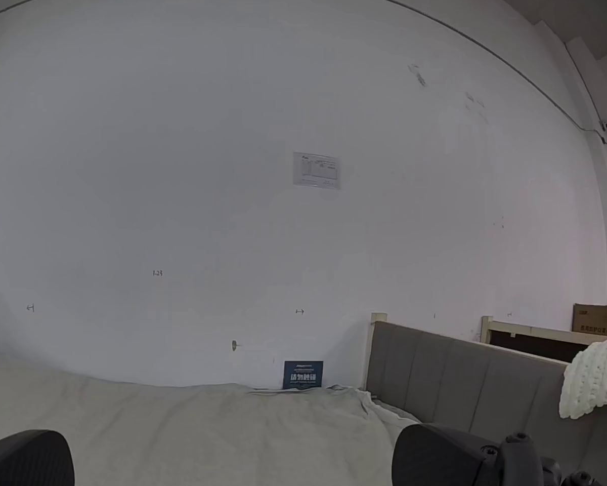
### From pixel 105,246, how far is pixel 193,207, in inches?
approx. 16.6in

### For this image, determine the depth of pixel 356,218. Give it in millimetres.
approx. 1357mm

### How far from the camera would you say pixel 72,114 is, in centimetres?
approx. 104.0cm

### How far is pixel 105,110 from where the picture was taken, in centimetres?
approx. 109.4cm

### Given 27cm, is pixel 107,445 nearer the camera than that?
no

